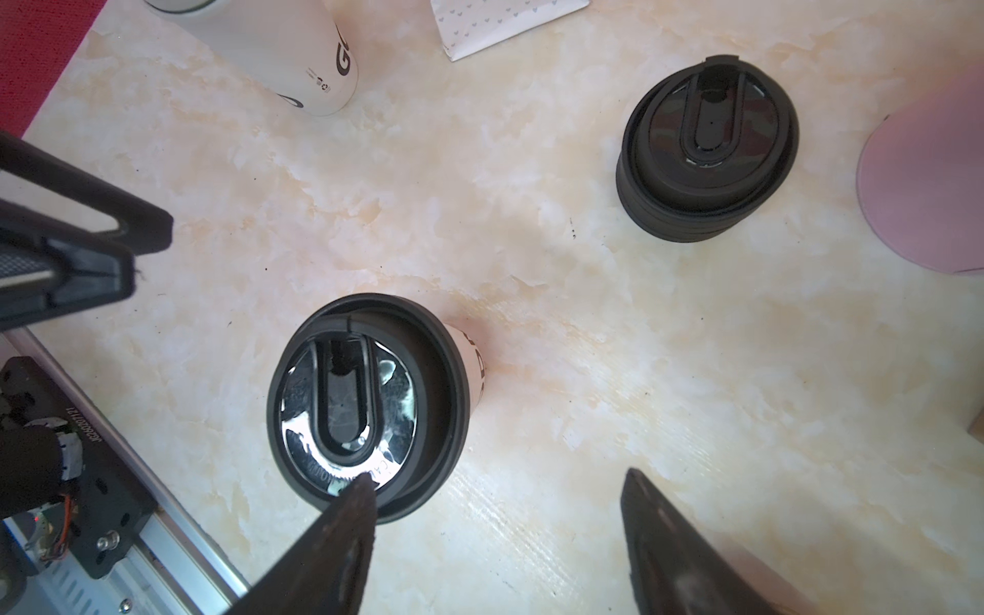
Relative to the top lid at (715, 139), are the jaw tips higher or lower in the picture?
Lower.

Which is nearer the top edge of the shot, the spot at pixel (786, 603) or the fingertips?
The fingertips.

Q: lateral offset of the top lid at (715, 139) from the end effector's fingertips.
11.7cm right.

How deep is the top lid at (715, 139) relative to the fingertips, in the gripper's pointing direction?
13.8cm.

